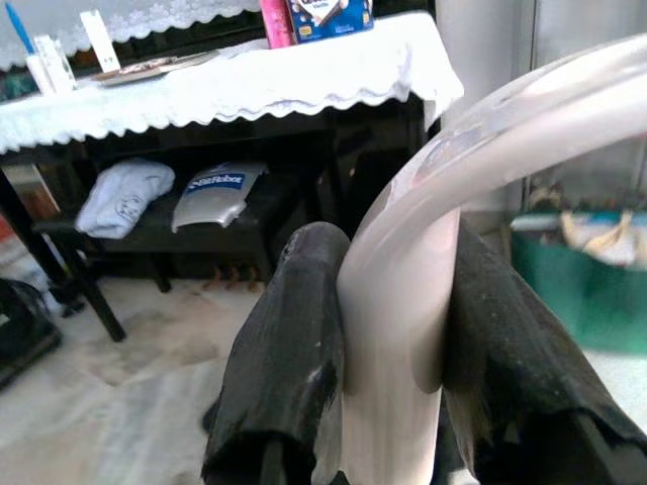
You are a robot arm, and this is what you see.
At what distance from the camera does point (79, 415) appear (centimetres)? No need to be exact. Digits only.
104
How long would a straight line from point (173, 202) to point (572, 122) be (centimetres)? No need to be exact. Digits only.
100
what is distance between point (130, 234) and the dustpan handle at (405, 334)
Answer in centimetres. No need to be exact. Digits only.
98
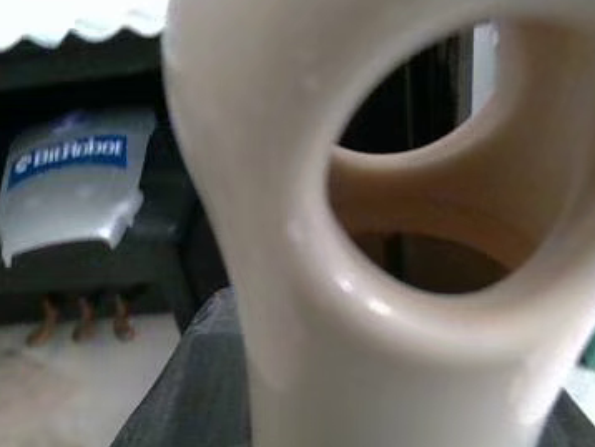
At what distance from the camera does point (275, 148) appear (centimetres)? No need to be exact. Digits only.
5
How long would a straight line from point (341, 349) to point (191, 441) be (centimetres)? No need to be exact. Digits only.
2
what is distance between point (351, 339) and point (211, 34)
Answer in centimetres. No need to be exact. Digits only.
3
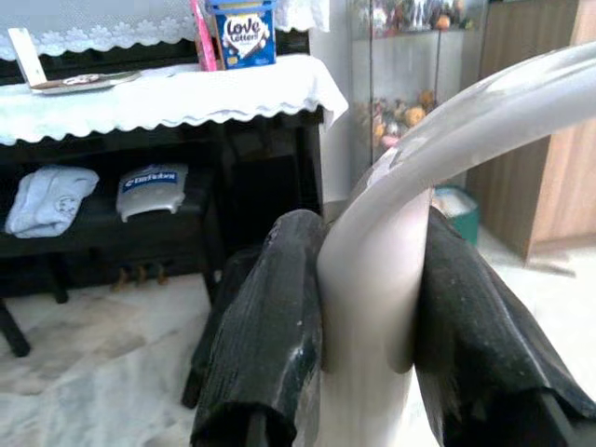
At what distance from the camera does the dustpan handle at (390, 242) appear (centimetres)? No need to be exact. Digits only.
6
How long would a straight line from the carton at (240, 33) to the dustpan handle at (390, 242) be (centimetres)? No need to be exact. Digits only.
98
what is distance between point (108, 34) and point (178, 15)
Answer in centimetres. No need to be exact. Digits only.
21
